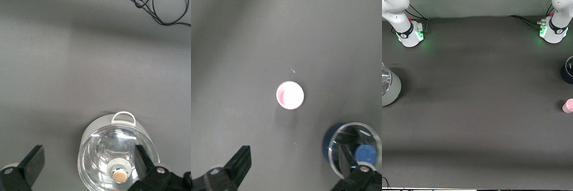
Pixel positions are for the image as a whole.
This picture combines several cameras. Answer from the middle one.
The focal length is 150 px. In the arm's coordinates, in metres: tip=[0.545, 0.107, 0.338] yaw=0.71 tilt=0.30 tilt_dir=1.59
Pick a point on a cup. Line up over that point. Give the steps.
Cup: pixel (290, 94)
Spot straight below the gripper: (282, 131)
Error right in the picture ~ 0.019 m
Error up in the picture ~ 0.108 m
Picture right, in the arm's axes = (cos(yaw), sin(yaw)) = (cos(0.71), sin(0.71)) = (0.758, 0.652)
Picture up, in the arm's axes = (-sin(yaw), cos(yaw)) = (-0.652, 0.758)
Move = error right * picture right + error up * picture up = 0.019 * (0.758, 0.652) + 0.108 * (-0.652, 0.758) = (-0.056, 0.094) m
New position = tip + move = (0.545, 0.107) + (-0.056, 0.094) = (0.489, 0.201) m
Distance to move = sqrt((-0.056)**2 + 0.094**2) = 0.109 m
Lined up to begin with (within 0.02 m)? 0.109 >= 0.02, so no
